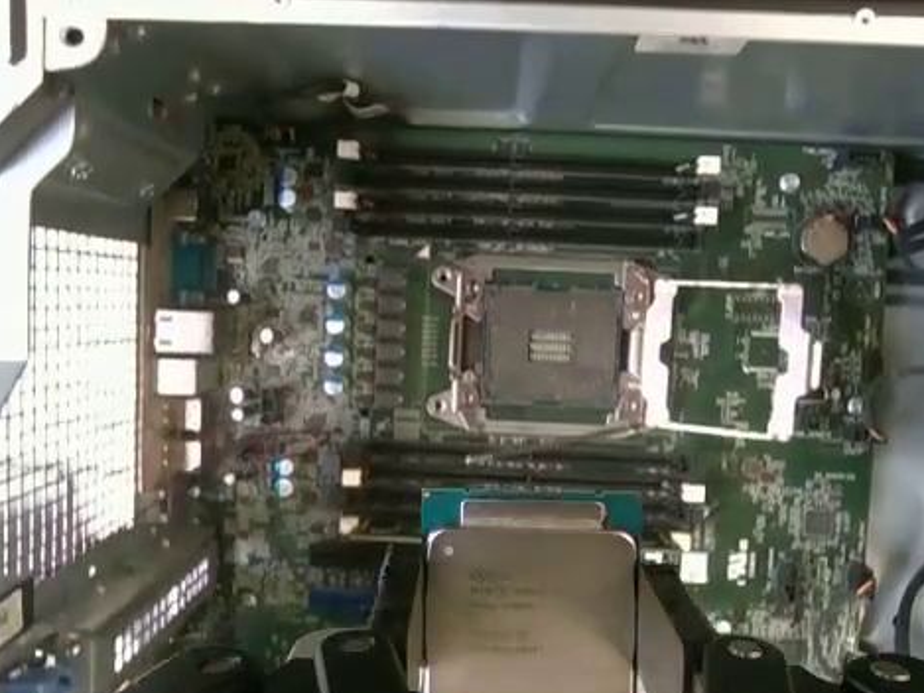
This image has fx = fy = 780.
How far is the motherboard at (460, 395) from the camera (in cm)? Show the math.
Actual size: about 27.4 cm
Edge pixels: (227, 390), (863, 406)
Apparent size = sqrt((863 - 227)^2 + (406 - 390)^2) = 636 px
Depth = focal length * actual size / apparent size = 780 * 27.4 / 636 = 33.6 cm
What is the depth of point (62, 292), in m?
0.25
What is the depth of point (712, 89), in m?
0.26
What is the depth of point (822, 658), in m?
0.34
